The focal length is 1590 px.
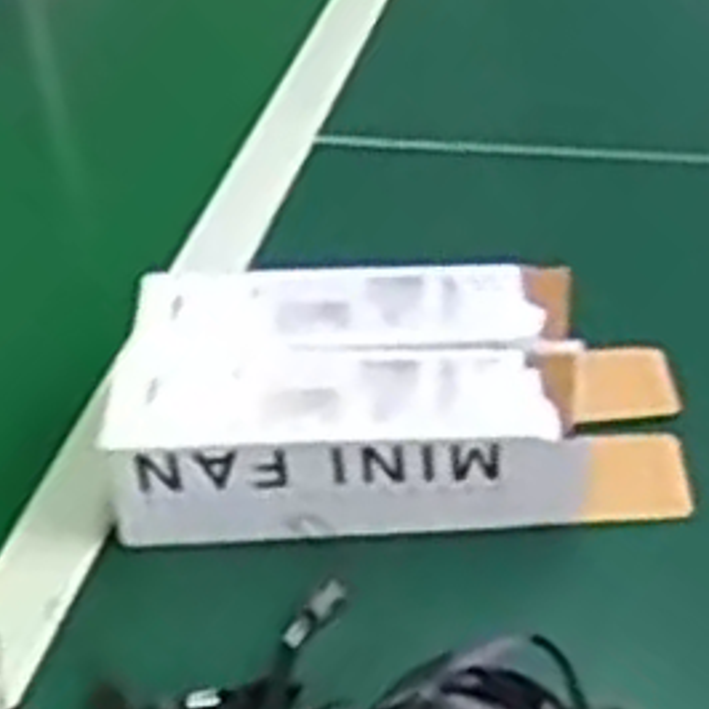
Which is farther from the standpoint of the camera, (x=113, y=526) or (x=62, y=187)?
(x=62, y=187)

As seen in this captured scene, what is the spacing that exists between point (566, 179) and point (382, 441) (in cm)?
37.6

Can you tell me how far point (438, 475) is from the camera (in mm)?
657

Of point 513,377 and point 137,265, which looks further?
point 137,265

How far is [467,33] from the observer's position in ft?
4.776

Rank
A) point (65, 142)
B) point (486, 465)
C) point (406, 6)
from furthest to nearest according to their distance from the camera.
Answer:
point (65, 142) > point (406, 6) > point (486, 465)

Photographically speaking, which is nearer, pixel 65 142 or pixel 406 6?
pixel 406 6

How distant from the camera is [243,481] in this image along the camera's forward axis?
66.5cm

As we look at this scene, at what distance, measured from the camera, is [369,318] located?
2.348ft

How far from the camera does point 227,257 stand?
1143mm

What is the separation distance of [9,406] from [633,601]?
134.5cm

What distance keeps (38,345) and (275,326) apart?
47.85 inches

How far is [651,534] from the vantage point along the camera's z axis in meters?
0.671

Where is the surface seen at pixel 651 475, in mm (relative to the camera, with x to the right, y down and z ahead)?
(130, 53, 687)

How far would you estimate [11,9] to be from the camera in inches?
67.75

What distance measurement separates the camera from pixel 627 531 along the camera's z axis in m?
0.669

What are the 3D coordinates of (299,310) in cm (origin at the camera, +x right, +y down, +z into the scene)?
(-2.4, -2.0, 72.9)

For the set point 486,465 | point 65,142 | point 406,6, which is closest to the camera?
point 486,465

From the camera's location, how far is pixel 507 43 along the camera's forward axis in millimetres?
1451

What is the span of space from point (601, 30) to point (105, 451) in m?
0.907

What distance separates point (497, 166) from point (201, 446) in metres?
0.385

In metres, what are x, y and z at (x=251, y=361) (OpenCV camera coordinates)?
(-0.044, 0.003, 0.695)

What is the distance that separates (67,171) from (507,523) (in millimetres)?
1242
